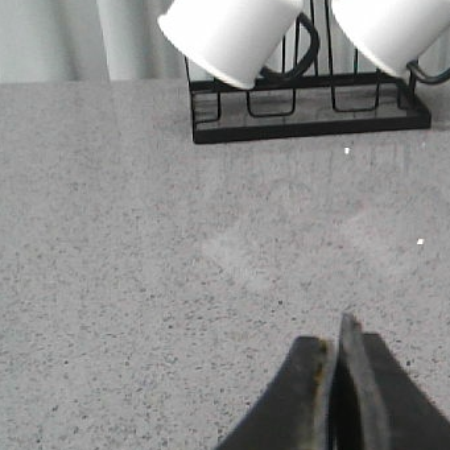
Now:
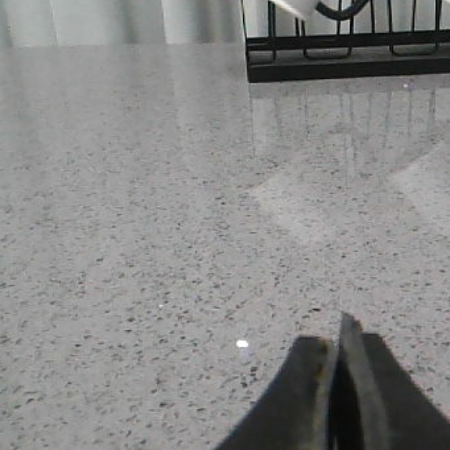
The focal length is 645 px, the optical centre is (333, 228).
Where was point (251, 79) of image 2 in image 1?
[197, 141]
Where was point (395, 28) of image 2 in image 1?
[338, 66]
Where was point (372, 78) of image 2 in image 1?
[315, 138]
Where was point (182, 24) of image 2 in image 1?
[126, 59]
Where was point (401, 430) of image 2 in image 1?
on the gripper
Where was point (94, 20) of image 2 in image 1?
[34, 55]
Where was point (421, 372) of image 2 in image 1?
out of view
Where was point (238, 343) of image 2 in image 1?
out of view
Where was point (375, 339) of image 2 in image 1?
on the gripper
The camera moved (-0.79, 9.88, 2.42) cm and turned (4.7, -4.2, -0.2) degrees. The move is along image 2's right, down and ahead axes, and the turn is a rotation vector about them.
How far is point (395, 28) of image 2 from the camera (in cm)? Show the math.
In image 1: (338, 66)
Lens distortion: small
Without the rotation = (338, 66) rotated by (-4.7, 4.2, 0.2) degrees = (385, 121)
Parallax in y = 121 - 28 = 93 px
Pixels from centre = 121 - 228 = -107 px
Depth = (focal length * move down - pixels from centre * move ahead) / parallax = (645 * 9.88 - (-107) * 2.42) / 93 = (6372.6 - (-258.94)) / 93 = 6631.54 / 93 = 71.3 cm
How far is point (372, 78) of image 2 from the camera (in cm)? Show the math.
In image 1: (315, 138)
Lens distortion: small
Without the rotation = (315, 138) rotated by (-4.7, 4.2, 0.2) degrees = (363, 191)
Parallax in y = 191 - 78 = 113 px
Pixels from centre = 191 - 228 = -37 px
Depth = (focal length * move down - pixels from centre * move ahead) / parallax = (645 * 9.88 - (-37) * 2.42) / 113 = (6372.6 - (-89.54)) / 113 = 6462.14 / 113 = 57.2 cm
